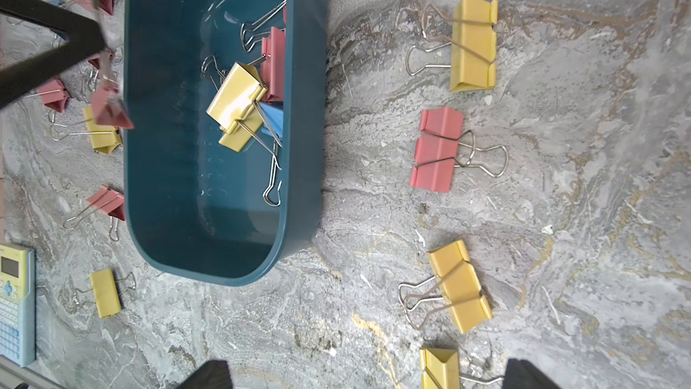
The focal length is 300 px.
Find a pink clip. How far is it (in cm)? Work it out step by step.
Position in the image: (442, 122)
Edges: (421, 116), (462, 126)
Apparent span = sqrt((462 - 421)^2 + (126 - 116)^2) = 42 px
Real span: about 2.9 cm
Distance from the camera = focal length * real span / apparent span = 300 * 2.9 / 42 = 20.7 cm
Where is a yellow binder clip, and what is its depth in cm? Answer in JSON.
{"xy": [456, 279], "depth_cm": 19.7}
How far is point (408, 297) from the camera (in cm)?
22.5
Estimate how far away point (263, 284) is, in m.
0.28
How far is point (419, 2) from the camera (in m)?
0.22
